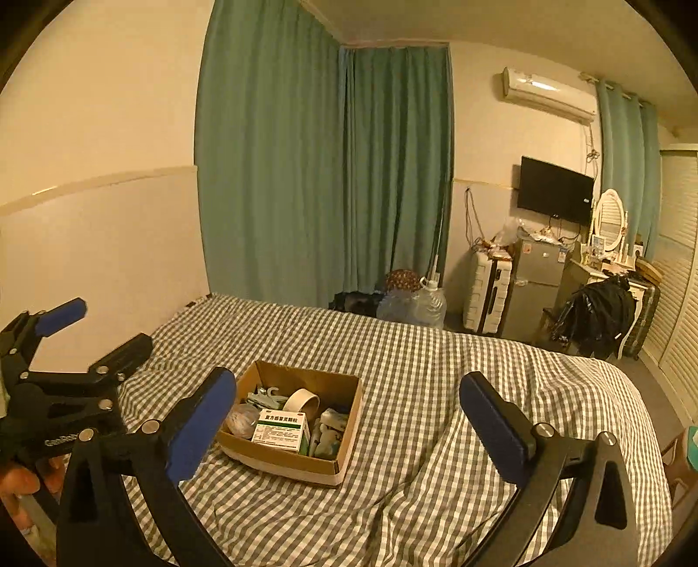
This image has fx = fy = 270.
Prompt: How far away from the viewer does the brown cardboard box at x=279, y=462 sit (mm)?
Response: Roughly 331 mm.

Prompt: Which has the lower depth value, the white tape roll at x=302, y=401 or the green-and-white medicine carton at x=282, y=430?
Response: That's the green-and-white medicine carton.

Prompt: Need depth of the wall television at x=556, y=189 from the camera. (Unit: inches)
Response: Close to 61.7 in.

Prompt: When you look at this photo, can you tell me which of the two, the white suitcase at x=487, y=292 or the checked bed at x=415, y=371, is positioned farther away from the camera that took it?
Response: the white suitcase

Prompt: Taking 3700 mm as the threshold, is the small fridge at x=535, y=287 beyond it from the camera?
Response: no

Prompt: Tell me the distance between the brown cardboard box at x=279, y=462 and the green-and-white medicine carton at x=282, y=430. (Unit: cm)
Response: Roughly 5.5 cm.

